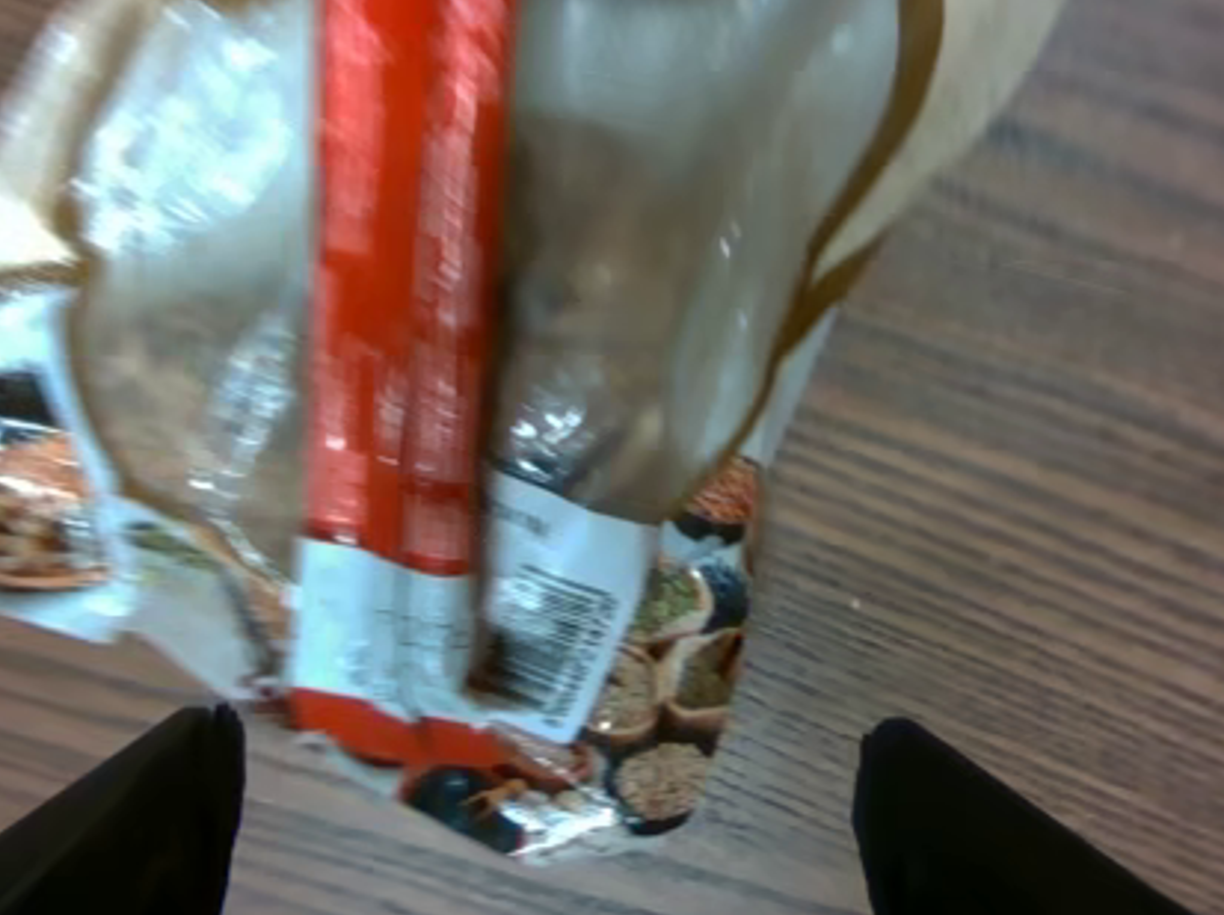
What is the true 3D distance from the barcode located at 552,617 to the packet located at 783,28? No need to be exact. Write numbers in words. eight centimetres
Does the barcode located at 552,617 measure less than 3 centimetres from side to side? Answer yes or no. yes
